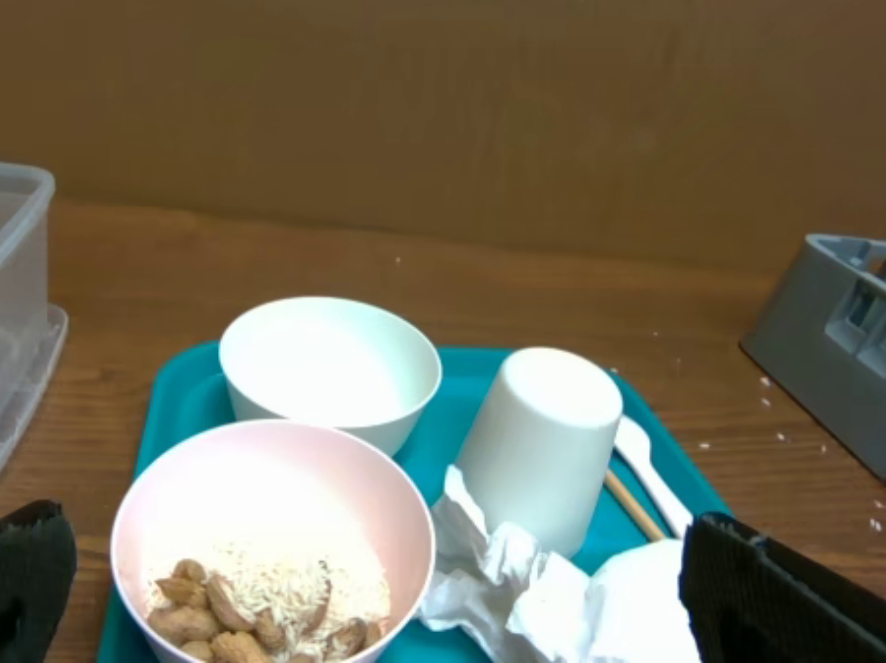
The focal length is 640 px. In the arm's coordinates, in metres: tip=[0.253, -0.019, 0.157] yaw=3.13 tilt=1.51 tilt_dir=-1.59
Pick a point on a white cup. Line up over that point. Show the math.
White cup: pixel (532, 459)
Going straight down, the gripper lands: below the picture
Gap right in the picture ≈ 0.086 m
Gap up in the picture ≈ 0.145 m
Picture right, in the arm's axes = (cos(yaw), sin(yaw)) = (cos(3.13), sin(3.13)) = (-1.000, 0.012)
Picture up, in the arm's axes = (-sin(yaw), cos(yaw)) = (-0.012, -1.000)
Move = gap right × picture right + gap up × picture up = 0.086 × (-1.000, 0.012) + 0.145 × (-0.012, -1.000) = (-0.088, -0.144) m
New position = tip + move = (0.253, -0.019) + (-0.088, -0.144) = (0.165, -0.163) m
Distance to move = √((-0.088)² + (-0.144)²) = 0.169 m
Lined up already (within 0.02 m)? 0.169 ≥ 0.02, so no
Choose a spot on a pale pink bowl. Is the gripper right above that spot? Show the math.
Pale pink bowl: pixel (256, 465)
Going straight down, the gripper lands: below the picture
Gap right in the picture ≈ -0.032 m
Gap up in the picture ≈ 0.148 m
Picture right, in the arm's axes = (cos(yaw), sin(yaw)) = (cos(3.13), sin(3.13)) = (-1.000, 0.012)
Picture up, in the arm's axes = (-sin(yaw), cos(yaw)) = (-0.012, -1.000)
Move = gap right × picture right + gap up × picture up = -0.032 × (-1.000, 0.012) + 0.148 × (-0.012, -1.000) = (0.030, -0.148) m
New position = tip + move = (0.253, -0.019) + (0.030, -0.148) = (0.283, -0.167) m
Distance to move = √(0.030² + (-0.148)²) = 0.151 m
Lined up (within 0.02 m)? 0.151 ≥ 0.02, so no
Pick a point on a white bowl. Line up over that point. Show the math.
White bowl: pixel (327, 361)
Going straight down, the gripper lands: below the picture
Gap right in the picture ≈ -0.006 m
Gap up in the picture ≈ 0.255 m
Picture right, in the arm's axes = (cos(yaw), sin(yaw)) = (cos(3.13), sin(3.13)) = (-1.000, 0.012)
Picture up, in the arm's axes = (-sin(yaw), cos(yaw)) = (-0.012, -1.000)
Move = gap right × picture right + gap up × picture up = -0.006 × (-1.000, 0.012) + 0.255 × (-0.012, -1.000) = (0.003, -0.255) m
New position = tip + move = (0.253, -0.019) + (0.003, -0.255) = (0.256, -0.274) m
Distance to move = √(0.003² + (-0.255)²) = 0.255 m
Lined up already (within 0.02 m)? 0.255 ≥ 0.02, so no
